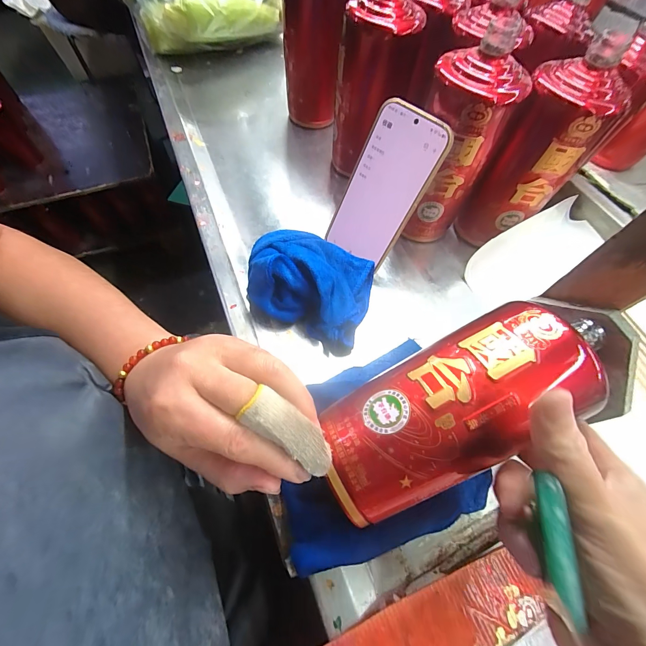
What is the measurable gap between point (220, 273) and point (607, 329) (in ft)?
1.108

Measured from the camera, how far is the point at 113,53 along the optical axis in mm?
1520

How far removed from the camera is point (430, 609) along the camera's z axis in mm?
218

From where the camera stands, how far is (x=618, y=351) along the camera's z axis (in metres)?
0.199

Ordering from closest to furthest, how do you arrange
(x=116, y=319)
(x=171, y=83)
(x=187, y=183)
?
(x=116, y=319)
(x=187, y=183)
(x=171, y=83)

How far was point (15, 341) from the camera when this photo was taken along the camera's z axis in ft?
0.584

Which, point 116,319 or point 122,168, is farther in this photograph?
point 122,168

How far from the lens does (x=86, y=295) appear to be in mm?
259

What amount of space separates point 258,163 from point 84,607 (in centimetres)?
48.6

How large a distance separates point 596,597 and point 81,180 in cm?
131.0

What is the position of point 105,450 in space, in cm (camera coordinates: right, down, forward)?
(-12.8, 7.5, 18.4)

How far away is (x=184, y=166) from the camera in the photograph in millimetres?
429

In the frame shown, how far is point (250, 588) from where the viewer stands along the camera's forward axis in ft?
0.953

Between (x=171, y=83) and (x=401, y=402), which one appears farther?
(x=171, y=83)

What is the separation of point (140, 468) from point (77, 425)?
46mm

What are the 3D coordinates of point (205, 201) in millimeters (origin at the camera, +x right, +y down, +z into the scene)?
(-152, -156, 404)

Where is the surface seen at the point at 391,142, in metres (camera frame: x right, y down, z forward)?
(0.065, -0.171, 0.298)

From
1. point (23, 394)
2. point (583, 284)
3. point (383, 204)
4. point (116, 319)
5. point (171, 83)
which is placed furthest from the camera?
point (171, 83)

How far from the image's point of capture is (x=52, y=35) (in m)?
1.437

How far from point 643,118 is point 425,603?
0.566 m

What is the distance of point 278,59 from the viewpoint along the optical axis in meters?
0.616

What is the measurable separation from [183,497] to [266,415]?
0.392 feet

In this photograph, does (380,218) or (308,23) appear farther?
(308,23)
